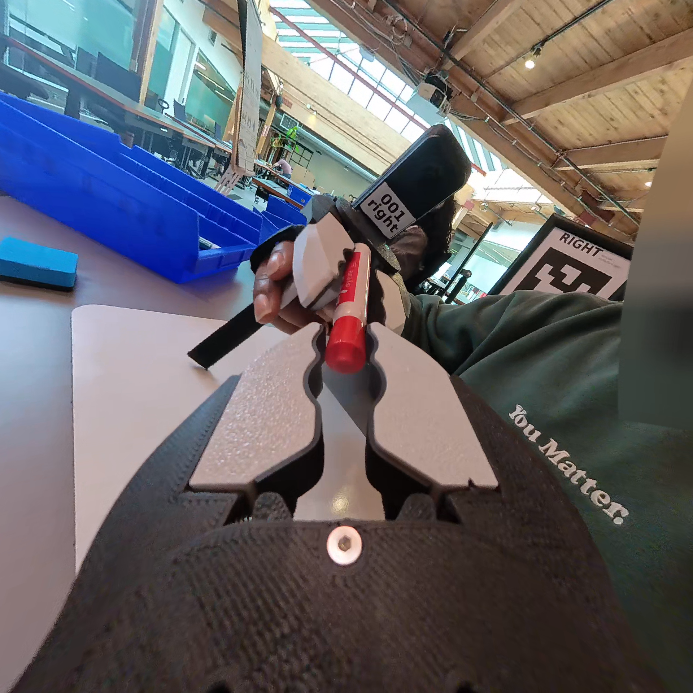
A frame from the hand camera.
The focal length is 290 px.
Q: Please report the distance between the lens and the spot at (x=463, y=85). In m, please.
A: Approx. 4.075 m
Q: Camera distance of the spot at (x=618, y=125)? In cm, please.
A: Approx. 355.7 cm
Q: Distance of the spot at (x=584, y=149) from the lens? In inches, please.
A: Approx. 167.5 in
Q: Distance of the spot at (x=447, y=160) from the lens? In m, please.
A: Approx. 0.199 m
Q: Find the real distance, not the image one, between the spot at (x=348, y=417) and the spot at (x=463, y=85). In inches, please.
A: Approx. 218.1 in
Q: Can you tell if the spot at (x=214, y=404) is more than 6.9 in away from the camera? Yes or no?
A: No
